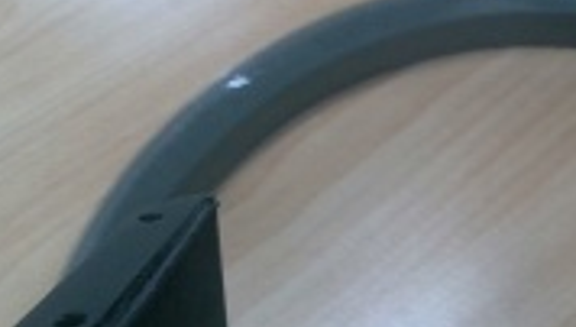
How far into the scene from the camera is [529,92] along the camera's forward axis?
22.0cm

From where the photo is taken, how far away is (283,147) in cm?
22.2

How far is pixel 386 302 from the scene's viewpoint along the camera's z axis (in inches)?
7.32

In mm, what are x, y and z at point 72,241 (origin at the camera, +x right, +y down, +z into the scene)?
(-61, 23, 214)

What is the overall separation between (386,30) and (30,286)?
0.130m

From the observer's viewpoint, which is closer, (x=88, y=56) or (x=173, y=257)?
(x=173, y=257)

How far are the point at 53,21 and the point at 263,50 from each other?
0.294 ft

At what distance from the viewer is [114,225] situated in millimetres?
189

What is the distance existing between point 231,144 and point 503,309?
0.093 metres

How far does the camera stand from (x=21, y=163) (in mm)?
234

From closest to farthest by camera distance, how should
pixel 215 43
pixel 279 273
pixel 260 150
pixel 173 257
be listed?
pixel 173 257
pixel 279 273
pixel 260 150
pixel 215 43

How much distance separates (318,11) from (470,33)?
2.23 inches

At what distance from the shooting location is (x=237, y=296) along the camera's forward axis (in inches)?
7.65

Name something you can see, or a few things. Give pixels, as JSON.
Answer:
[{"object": "grey ring", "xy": [561, 24]}]

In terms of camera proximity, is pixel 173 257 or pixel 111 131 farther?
pixel 111 131

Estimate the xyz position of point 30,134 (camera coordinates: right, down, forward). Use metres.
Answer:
(-0.080, -0.009, 0.241)

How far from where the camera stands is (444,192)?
203 millimetres

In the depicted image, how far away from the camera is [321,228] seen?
20.3 cm
